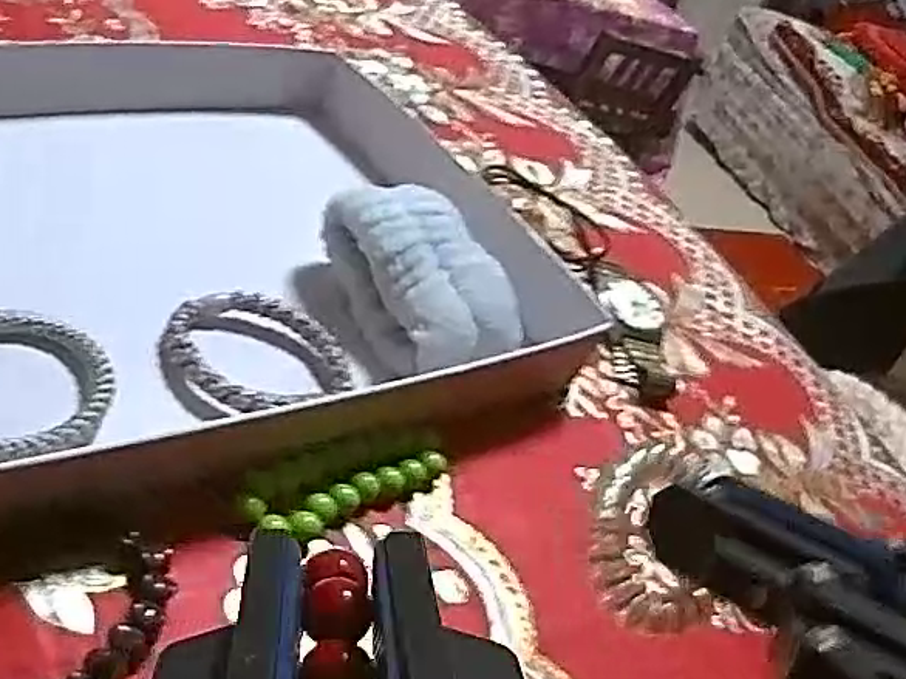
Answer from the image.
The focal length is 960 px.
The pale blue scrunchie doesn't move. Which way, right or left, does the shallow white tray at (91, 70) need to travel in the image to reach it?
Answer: Right
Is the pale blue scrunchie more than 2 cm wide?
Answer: Yes
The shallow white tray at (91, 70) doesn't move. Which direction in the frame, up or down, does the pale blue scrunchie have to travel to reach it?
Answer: Up
